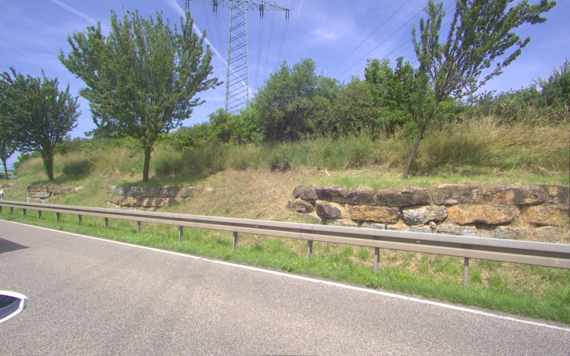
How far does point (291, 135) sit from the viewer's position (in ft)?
46.6

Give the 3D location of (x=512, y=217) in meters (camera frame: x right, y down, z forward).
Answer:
(4.60, 0.67, 5.91)

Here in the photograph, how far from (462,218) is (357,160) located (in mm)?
4566

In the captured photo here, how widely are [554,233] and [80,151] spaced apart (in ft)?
112

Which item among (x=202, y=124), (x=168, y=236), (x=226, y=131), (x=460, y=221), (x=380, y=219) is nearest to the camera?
(x=460, y=221)

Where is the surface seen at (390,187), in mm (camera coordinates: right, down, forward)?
(2564, 108, 7076)

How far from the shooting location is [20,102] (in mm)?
17124

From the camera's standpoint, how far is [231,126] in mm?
16502

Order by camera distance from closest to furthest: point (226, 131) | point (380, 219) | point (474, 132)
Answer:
point (380, 219) → point (474, 132) → point (226, 131)

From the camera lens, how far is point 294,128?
13579 mm

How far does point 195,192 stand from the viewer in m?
12.3

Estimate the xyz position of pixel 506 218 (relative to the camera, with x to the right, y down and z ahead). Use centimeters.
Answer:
(449, 69, 592)

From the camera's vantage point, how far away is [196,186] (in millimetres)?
12588

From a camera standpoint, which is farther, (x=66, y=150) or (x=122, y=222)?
(x=66, y=150)

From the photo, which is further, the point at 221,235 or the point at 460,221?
the point at 221,235

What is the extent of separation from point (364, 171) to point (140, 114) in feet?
31.7

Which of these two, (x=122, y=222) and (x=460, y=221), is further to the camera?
(x=122, y=222)

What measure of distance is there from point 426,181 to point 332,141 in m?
5.64

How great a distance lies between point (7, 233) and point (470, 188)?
13.5 m

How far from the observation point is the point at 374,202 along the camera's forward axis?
23.1 ft

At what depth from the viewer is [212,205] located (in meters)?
11.2

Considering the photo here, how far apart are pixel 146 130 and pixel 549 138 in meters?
13.9

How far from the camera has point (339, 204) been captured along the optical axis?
776 centimetres
